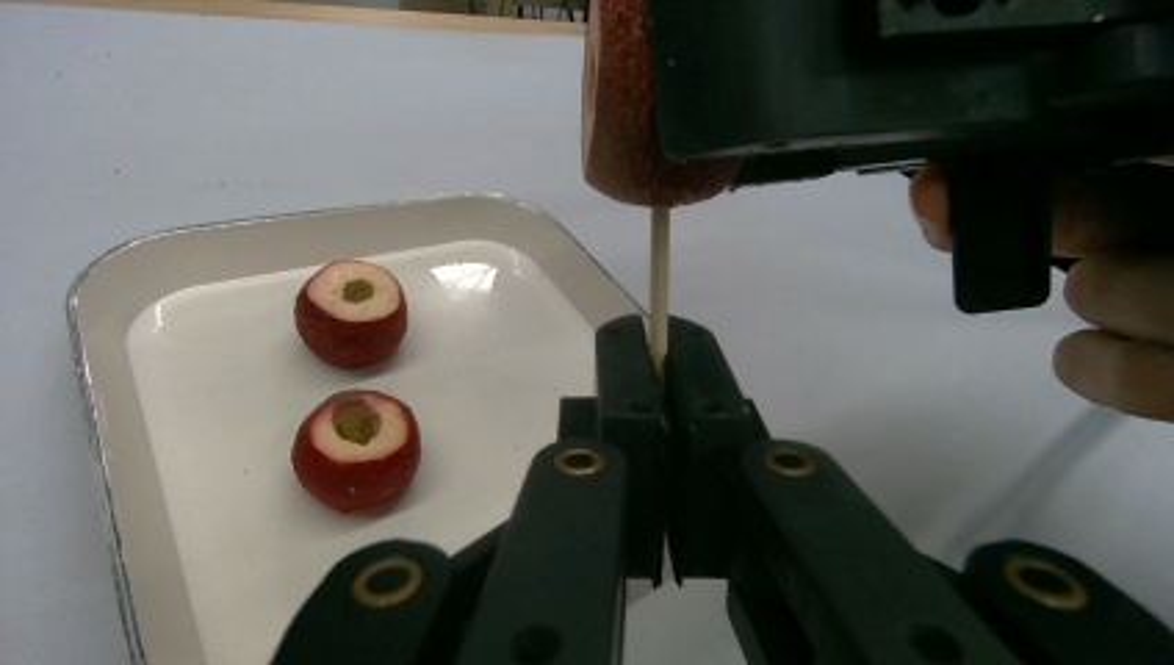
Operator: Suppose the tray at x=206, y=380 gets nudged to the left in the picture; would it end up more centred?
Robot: no
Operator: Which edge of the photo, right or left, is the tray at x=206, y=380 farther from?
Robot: right
